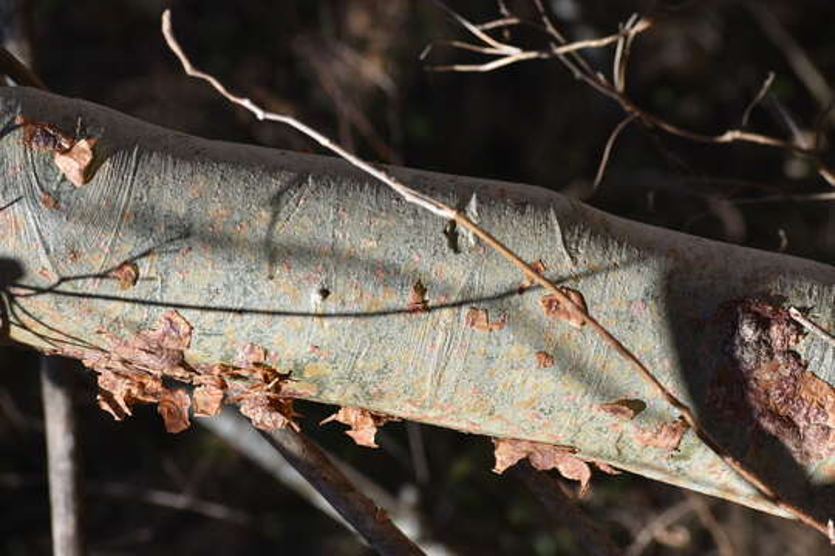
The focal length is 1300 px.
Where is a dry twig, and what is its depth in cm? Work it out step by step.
Location: (511, 255)
Endpoints: (163, 14), (826, 528)
Span in the image = √((826 − 163)² + (528 − 14)²) = 839 px
Real span ≈ 27.9 cm
Distance = focal length × real span / span in the image = 1300 × 27.9 / 839 = 43.2 cm
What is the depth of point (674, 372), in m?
0.441
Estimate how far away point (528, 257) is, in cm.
43.7
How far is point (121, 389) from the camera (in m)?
0.466
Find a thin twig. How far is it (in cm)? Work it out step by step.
Location: (531, 54)
Endpoints: (427, 67), (648, 27)
Span in the image = √((648 − 427)² + (67 − 27)²) = 225 px
Real span ≈ 10.1 cm
Distance = focal length × real span / span in the image = 1300 × 10.1 / 225 = 58.4 cm
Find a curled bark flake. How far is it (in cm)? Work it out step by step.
Location: (541, 459)
Endpoints: (495, 447), (589, 471)
Span in the image = √((589 − 495)² + (471 − 447)²) = 97 px
Real span ≈ 3.5 cm
Distance = focal length × real span / span in the image = 1300 × 3.5 / 97 = 46.9 cm
